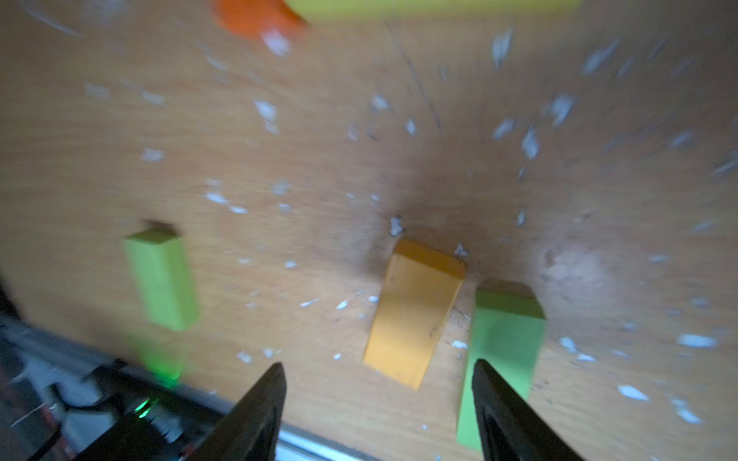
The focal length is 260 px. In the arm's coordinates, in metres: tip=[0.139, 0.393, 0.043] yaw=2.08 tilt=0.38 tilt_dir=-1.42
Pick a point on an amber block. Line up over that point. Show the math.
Amber block: pixel (415, 315)
Spot straight below the gripper: (390, 337)
Error right in the picture ≈ 0.010 m
Error up in the picture ≈ 0.013 m
Picture right, in the arm's axes = (cos(yaw), sin(yaw)) = (cos(2.08), sin(2.08)) = (-0.487, 0.873)
Picture up, in the arm's axes = (-sin(yaw), cos(yaw)) = (-0.873, -0.487)
Move = error right × picture right + error up × picture up = 0.010 × (-0.487, 0.873) + 0.013 × (-0.873, -0.487) = (-0.016, 0.002) m
New position = tip + move = (0.139, 0.393) + (-0.016, 0.002) = (0.123, 0.395) m
Distance to move = √((-0.016)² + 0.002²) = 0.016 m
Already lined up (within 0.02 m)? 0.016 < 0.02, so yes
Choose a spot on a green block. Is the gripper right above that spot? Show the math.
Green block: pixel (503, 343)
Spot straight below the gripper: (390, 337)
Error right in the picture ≈ 0.044 m
Error up in the picture ≈ 0.007 m (measured in the arm's xy plane; from this camera angle, the point appears below the landing spot)
Picture right, in the arm's axes = (cos(yaw), sin(yaw)) = (cos(2.08), sin(2.08)) = (-0.487, 0.873)
Picture up, in the arm's axes = (-sin(yaw), cos(yaw)) = (-0.873, -0.487)
Move = error right × picture right + error up × picture up = 0.044 × (-0.487, 0.873) + 0.007 × (-0.873, -0.487) = (-0.028, 0.035) m
New position = tip + move = (0.139, 0.393) + (-0.028, 0.035) = (0.111, 0.428) m
Distance to move = √((-0.028)² + 0.035²) = 0.045 m
Lined up (within 0.02 m)? 0.045 ≥ 0.02, so no
